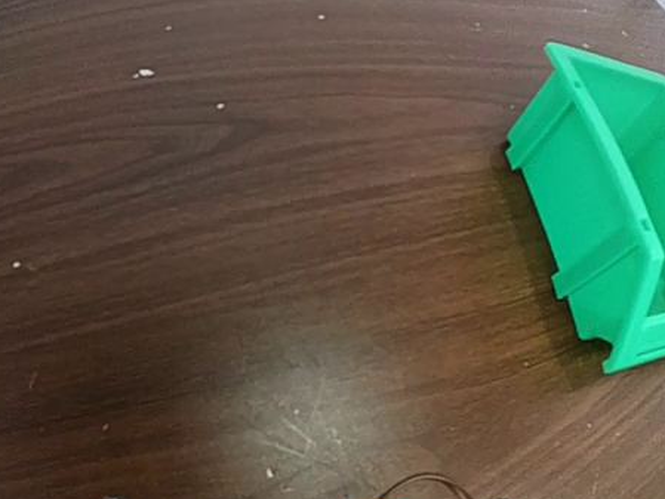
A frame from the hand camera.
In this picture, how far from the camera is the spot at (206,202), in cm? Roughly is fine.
Roughly 25 centimeters from the viewpoint.
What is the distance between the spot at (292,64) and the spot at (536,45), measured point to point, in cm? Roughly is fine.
Approximately 24 centimeters.
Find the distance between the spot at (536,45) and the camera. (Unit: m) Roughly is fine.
Somewhere near 0.40 meters.
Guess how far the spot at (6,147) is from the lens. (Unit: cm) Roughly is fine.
I'd estimate 23 centimeters.
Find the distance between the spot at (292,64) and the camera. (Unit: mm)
It's about 309 millimeters away.
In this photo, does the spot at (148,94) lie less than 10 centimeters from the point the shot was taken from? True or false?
false
